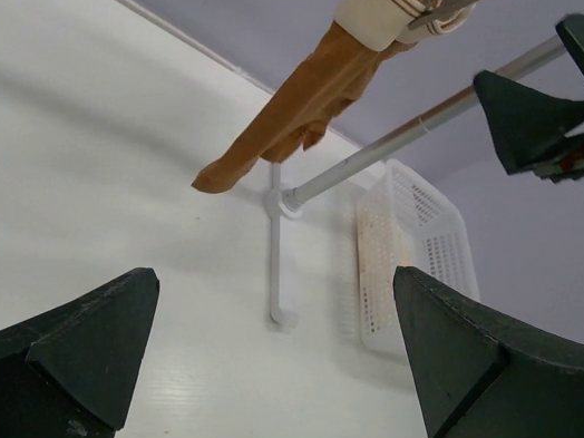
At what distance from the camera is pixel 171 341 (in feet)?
1.500

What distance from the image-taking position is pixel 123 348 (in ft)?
0.397

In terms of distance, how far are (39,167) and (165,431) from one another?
28.7cm

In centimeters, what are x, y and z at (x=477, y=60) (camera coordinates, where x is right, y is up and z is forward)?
(30.6, 26.1, 72.0)

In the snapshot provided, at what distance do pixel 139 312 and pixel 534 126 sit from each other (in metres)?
0.317

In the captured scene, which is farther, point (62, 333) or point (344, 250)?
point (344, 250)

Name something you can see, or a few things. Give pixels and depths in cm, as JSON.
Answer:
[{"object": "white perforated basket", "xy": [411, 255], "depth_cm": 88.7}, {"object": "underwear", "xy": [300, 99], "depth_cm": 31.8}]

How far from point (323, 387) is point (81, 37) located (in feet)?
1.766

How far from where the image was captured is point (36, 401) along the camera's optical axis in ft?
0.263

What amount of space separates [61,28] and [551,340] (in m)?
0.582

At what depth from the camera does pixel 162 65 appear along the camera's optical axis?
0.598 meters

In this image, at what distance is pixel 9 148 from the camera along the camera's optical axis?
415 millimetres

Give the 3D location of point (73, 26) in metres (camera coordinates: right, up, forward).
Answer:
(-0.260, 0.229, 0.518)

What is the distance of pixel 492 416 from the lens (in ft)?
0.262

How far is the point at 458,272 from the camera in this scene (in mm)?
837

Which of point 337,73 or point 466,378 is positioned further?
point 337,73

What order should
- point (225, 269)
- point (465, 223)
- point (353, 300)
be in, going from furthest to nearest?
point (465, 223) > point (353, 300) > point (225, 269)

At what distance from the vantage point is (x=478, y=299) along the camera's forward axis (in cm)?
79.7
